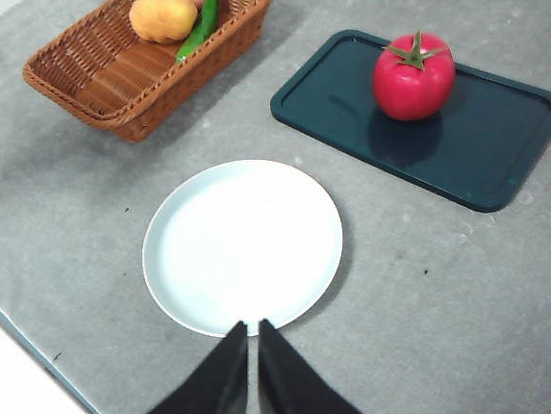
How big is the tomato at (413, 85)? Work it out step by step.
Physical span ~ 8.1 cm
Edges: (413, 34), (413, 120)
Span in pixels = 120 - 34 = 86 px
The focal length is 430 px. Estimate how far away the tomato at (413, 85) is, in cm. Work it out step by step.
Depth = focal length * physical span / span in pixels = 430 * 8.1 / 86 = 40.5 cm
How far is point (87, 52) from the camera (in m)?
0.56
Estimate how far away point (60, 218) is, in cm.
47.5
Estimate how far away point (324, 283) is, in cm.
36.3
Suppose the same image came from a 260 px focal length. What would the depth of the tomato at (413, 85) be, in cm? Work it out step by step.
Depth = focal length * physical span / span in pixels = 260 * 8.1 / 86 = 24.5 cm
